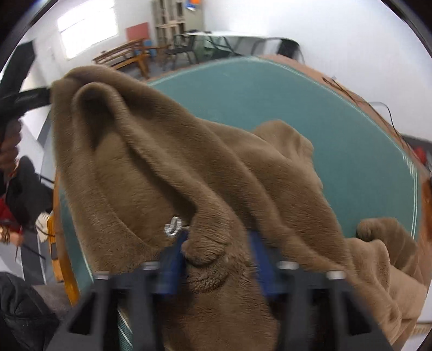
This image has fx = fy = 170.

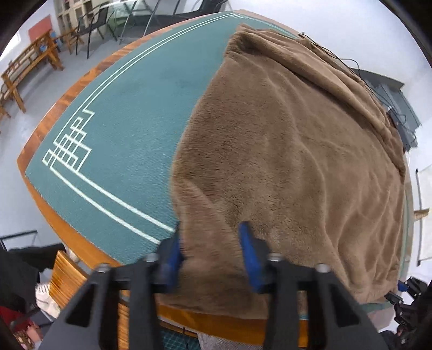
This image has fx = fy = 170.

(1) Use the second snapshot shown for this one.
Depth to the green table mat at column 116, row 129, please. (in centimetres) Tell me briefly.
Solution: 14.5 cm.
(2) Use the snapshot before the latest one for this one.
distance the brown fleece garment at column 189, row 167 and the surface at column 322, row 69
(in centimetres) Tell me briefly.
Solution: About 215.1 cm apart.
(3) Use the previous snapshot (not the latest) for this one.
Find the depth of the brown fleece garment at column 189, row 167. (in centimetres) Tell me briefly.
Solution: Looks like 10.5 cm.
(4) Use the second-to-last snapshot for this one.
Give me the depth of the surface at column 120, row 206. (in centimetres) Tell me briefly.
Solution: 9.4 cm, roughly.
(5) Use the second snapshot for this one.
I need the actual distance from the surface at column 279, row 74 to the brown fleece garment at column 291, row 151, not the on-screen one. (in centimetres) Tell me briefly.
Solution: Just about 14.4 cm.
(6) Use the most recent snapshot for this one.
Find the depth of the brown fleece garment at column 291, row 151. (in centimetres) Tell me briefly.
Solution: It's roughly 14.7 cm from the lens.
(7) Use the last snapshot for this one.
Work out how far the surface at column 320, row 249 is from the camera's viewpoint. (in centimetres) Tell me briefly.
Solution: Close to 11.4 cm.
